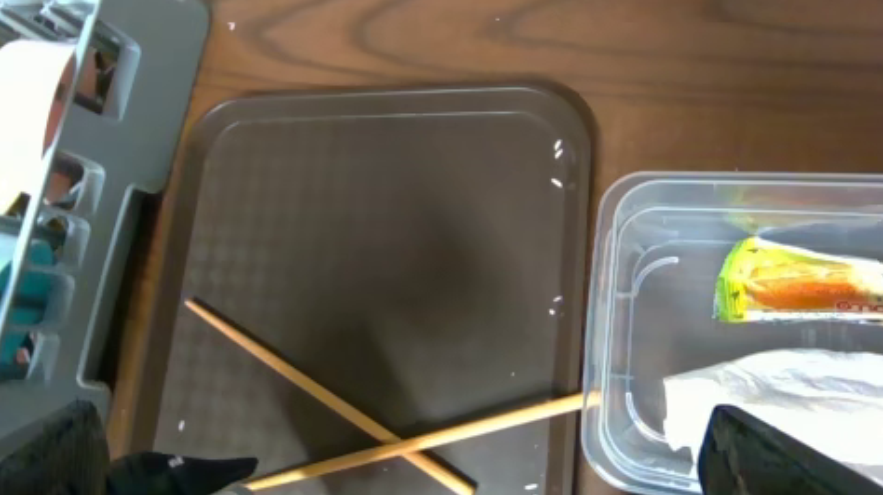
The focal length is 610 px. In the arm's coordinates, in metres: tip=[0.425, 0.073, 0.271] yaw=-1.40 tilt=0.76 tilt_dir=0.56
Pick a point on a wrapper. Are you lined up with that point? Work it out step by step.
Wrapper: at (857, 281)
Where the gripper would land if lowered straight down: (558, 415)
Offset right in the picture ≈ 0.145 m
Offset up in the picture ≈ 0.064 m
Picture right, in the arm's axes = (cos(yaw), sin(yaw)) = (cos(-1.40), sin(-1.40)) = (0.170, -0.985)
Picture up, in the arm's axes = (-sin(yaw), cos(yaw)) = (0.985, 0.170)
Move = offset right × picture right + offset up × picture up = 0.145 × (0.170, -0.985) + 0.064 × (0.985, 0.170) = (0.088, -0.132) m
Goal = tip + move = (0.425, 0.073) + (0.088, -0.132) = (0.513, -0.059) m
Length of the move = √(0.088² + (-0.132)²) = 0.159 m
Lined up (within 0.02 m)? 0.159 ≥ 0.02, so no
